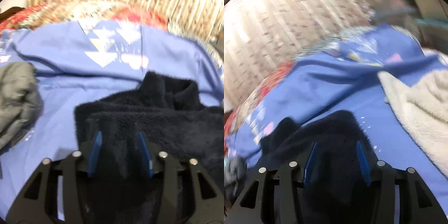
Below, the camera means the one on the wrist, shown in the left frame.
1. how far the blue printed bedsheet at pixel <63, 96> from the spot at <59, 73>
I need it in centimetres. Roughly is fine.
9
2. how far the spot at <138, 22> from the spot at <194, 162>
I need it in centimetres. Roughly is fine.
45
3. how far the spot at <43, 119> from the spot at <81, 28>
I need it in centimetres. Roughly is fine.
30
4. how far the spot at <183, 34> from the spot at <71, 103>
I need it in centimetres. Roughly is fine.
57
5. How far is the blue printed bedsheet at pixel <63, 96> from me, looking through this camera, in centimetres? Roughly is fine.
24
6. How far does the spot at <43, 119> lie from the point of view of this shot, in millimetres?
199
